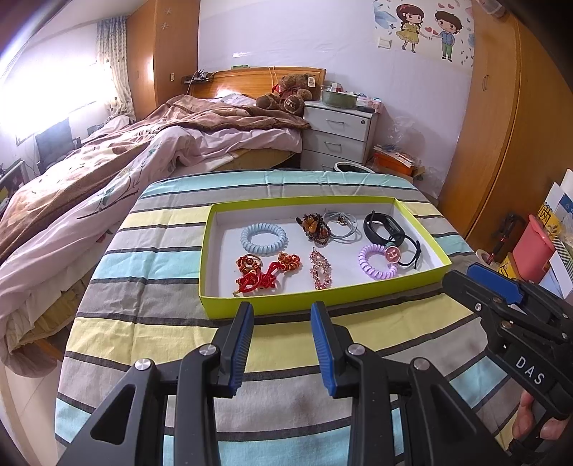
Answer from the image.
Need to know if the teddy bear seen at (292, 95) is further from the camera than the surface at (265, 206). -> Yes
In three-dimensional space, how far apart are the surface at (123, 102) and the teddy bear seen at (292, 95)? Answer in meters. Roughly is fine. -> roughly 2.11m
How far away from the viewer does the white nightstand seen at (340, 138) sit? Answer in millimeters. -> About 1107mm.
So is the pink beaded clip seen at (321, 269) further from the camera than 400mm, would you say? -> No
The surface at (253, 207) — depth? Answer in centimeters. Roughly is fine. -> Approximately 29cm.
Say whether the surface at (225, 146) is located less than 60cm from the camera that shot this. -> No
